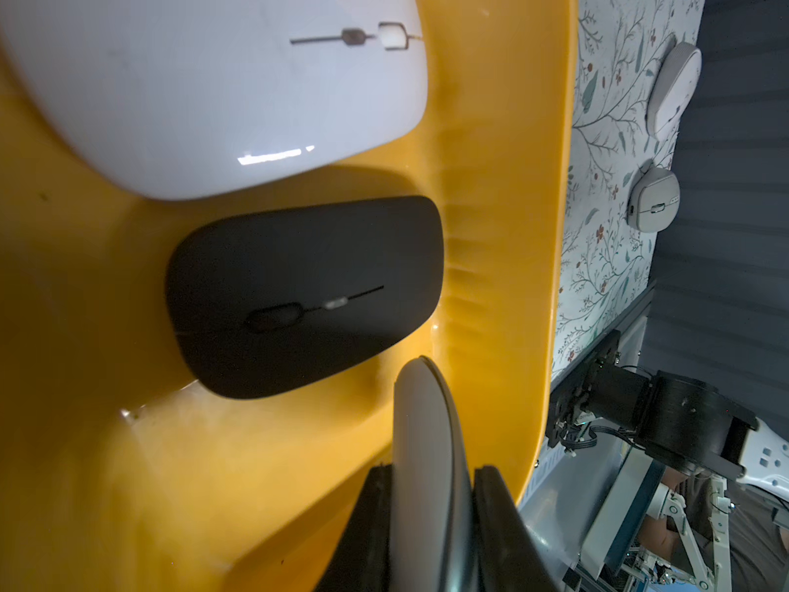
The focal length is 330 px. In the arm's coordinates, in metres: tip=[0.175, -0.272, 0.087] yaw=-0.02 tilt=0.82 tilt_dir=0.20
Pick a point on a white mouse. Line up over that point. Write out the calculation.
White mouse: at (678, 75)
Spot straight below the gripper: (314, 388)
Gap right in the image ~ 0.405 m
Gap up in the image ~ 0.173 m
Image right, in the arm's axes = (cos(yaw), sin(yaw)) = (cos(-0.02), sin(-0.02)) = (1.000, -0.020)
Image up, in the arm's axes = (-sin(yaw), cos(yaw)) = (0.020, 1.000)
Move = gap right * image right + gap up * image up = 0.405 * (1.000, -0.020) + 0.173 * (0.020, 1.000) = (0.408, 0.165) m
Target = tip + move = (0.175, -0.272) + (0.408, 0.165) = (0.583, -0.107) m
Distance to move = sqrt(0.408**2 + 0.165**2) = 0.440 m
Lined up before moving (within 0.02 m)? 0.440 >= 0.02, so no
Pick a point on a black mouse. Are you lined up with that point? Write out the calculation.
Black mouse: at (297, 290)
Spot straight below the gripper: (314, 388)
Gap right in the image ~ -0.013 m
Gap up in the image ~ 0.048 m
Image right, in the arm's axes = (cos(yaw), sin(yaw)) = (cos(-0.02), sin(-0.02)) = (1.000, -0.020)
Image up, in the arm's axes = (-sin(yaw), cos(yaw)) = (0.020, 1.000)
Move = gap right * image right + gap up * image up = -0.013 * (1.000, -0.020) + 0.048 * (0.020, 1.000) = (-0.012, 0.048) m
Target = tip + move = (0.175, -0.272) + (-0.012, 0.048) = (0.163, -0.224) m
Distance to move = sqrt((-0.012)**2 + 0.048**2) = 0.049 m
Lined up (within 0.02 m)? 0.049 >= 0.02, so no
